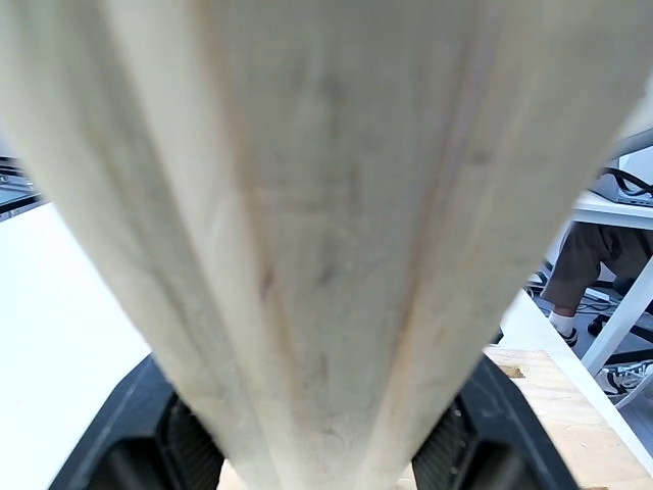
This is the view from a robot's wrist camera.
(1) If you measured from the camera, would point (x=549, y=350) or point (x=388, y=462) be closer?
Solution: point (x=388, y=462)
(2) is point (x=402, y=283) further away than 3 cm from cam
Solution: yes
(3) Need depth of point (x=109, y=228) from the camera. I need it in cm. No need to be exact.
Solution: about 4 cm
